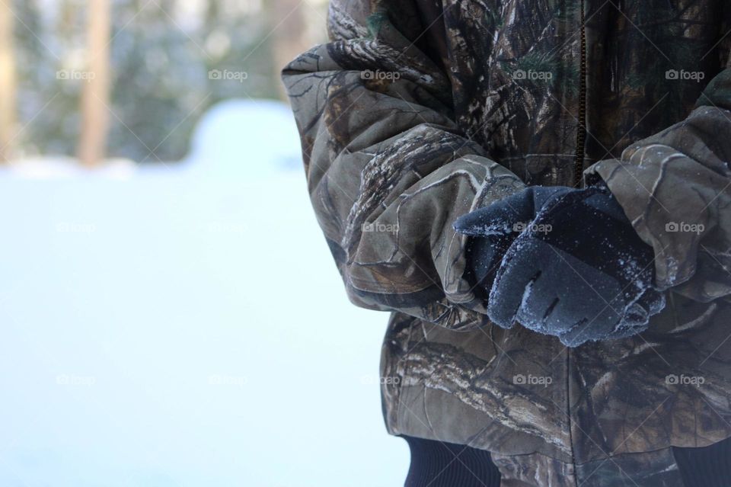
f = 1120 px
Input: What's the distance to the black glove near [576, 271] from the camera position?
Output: 0.768 metres
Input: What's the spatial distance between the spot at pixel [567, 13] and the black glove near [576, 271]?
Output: 0.225 metres
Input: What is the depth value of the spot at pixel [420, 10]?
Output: 0.967 metres
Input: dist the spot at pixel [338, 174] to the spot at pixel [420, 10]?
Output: 0.166 metres
